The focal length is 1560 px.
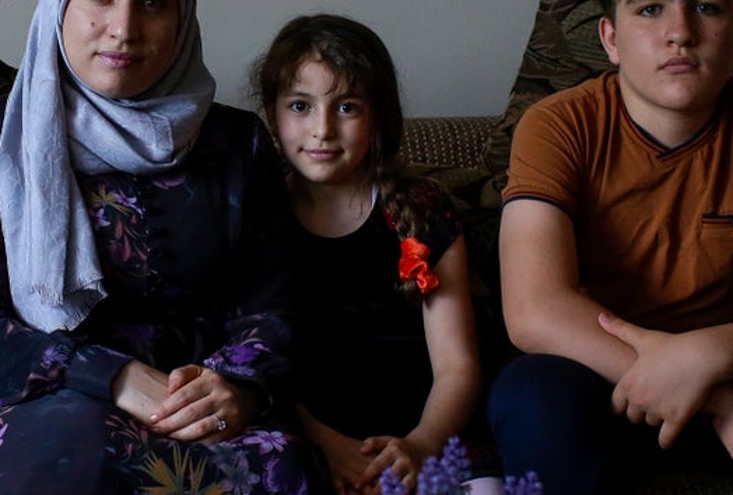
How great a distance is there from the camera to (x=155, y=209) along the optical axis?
6.68 feet

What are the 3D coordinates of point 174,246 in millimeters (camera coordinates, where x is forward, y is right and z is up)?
(2032, -253, 1)

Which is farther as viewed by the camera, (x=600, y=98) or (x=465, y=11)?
(x=465, y=11)

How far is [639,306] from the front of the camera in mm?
2218

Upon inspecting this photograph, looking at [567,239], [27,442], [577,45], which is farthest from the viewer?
[577,45]

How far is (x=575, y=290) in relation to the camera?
2.12 meters

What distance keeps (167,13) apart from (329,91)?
9.6 inches

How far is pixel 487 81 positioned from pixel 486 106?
1.8 inches

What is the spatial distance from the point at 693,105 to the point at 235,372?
29.0 inches

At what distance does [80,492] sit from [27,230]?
1.22 feet

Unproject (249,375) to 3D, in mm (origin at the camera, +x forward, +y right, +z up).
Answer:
(1941, -146, -160)

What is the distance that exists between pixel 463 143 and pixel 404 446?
75 centimetres

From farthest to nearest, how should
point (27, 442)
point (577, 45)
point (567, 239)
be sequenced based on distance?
point (577, 45)
point (567, 239)
point (27, 442)

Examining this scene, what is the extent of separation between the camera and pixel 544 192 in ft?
7.01

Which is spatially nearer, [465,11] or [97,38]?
[97,38]

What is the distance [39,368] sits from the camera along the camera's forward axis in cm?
188

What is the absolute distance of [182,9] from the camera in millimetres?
2067

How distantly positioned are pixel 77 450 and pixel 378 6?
4.22 ft

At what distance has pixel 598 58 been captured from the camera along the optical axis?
2676 mm

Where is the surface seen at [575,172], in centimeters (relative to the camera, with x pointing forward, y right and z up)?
(219, 29, 10)

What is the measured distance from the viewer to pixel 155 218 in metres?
2.03

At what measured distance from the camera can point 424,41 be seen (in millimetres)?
2864

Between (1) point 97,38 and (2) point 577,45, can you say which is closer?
(1) point 97,38
